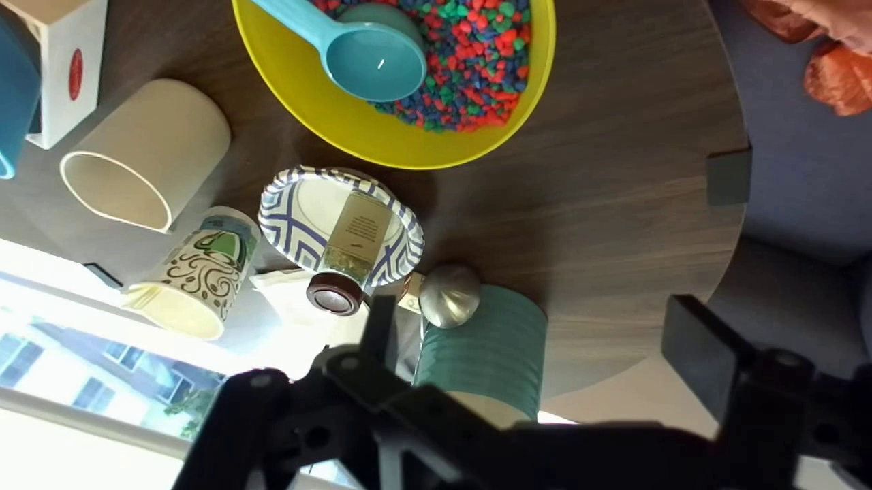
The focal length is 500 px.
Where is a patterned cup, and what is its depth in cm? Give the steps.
Pixel: (180, 310)
Edges: (166, 328), (215, 207)
Size in pixels = sqrt((215 - 166)**2 + (328 - 207)**2) = 131 px
Physical size ~ 12.8 cm
Distance = focal length * physical size / size in pixels = 500 * 12.8 / 131 = 48.9 cm
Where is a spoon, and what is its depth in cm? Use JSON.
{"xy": [368, 45], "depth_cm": 29.9}
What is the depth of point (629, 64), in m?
0.313
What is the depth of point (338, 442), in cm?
11.6
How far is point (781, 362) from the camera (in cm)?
11.4
